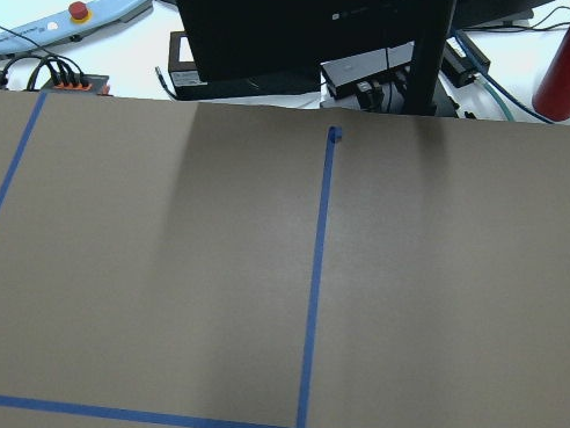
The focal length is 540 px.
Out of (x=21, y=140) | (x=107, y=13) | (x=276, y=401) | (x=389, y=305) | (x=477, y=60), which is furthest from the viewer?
(x=107, y=13)

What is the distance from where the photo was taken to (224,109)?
71.9 cm

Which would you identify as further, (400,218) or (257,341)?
(400,218)

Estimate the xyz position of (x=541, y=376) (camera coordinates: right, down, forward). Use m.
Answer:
(0.261, 0.165, 0.530)

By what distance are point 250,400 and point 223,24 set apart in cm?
41.4

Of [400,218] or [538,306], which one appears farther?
[400,218]

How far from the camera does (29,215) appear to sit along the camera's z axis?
0.663 meters

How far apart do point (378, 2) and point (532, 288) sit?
1.234 ft

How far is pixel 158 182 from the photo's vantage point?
67.2 centimetres

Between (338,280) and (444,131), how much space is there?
24.4cm

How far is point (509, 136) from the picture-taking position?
0.669 metres

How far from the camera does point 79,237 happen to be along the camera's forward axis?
25.33 inches

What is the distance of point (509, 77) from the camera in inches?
32.87

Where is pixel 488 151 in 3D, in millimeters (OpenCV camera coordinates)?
(253, -78, 661)

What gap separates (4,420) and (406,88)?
596mm

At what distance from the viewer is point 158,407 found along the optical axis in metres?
0.543

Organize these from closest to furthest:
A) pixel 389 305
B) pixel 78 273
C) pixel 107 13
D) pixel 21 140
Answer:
pixel 389 305 < pixel 78 273 < pixel 21 140 < pixel 107 13

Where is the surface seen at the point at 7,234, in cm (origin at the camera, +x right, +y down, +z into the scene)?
(-33.1, 2.5, 65.2)

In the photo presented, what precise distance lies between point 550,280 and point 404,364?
7.51 inches

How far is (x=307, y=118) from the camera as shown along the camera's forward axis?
70.3cm

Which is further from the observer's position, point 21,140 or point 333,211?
point 21,140

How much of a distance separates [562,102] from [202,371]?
0.624 meters

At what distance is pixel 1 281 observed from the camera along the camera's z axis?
623 mm
